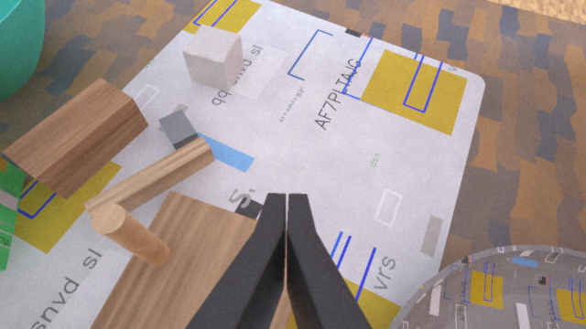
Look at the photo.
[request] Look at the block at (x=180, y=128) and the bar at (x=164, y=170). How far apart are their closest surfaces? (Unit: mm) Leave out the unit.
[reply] 7
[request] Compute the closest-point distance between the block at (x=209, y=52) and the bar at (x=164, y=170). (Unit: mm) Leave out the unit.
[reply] 56
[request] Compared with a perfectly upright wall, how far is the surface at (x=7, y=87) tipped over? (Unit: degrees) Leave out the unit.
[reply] 37
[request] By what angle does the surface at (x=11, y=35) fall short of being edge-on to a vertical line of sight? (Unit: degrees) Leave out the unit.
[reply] 16
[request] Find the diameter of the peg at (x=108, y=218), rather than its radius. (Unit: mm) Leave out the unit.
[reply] 13
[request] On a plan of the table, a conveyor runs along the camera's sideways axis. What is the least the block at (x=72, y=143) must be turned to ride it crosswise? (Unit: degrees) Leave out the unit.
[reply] 29
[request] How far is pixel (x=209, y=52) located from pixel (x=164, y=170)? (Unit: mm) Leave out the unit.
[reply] 96
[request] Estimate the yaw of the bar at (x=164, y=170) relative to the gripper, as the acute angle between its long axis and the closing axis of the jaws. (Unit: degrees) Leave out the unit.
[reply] 39
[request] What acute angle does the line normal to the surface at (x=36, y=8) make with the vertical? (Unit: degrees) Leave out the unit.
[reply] 72
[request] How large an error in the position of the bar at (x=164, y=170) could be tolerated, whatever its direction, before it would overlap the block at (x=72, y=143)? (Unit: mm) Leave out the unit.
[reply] 24
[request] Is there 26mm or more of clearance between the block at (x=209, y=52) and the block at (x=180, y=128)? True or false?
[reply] True.
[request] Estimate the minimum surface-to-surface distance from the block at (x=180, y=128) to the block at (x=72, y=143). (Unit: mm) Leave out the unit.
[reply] 12
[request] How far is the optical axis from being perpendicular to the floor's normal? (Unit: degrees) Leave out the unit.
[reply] 61
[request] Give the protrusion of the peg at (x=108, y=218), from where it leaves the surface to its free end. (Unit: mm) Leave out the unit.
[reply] 65
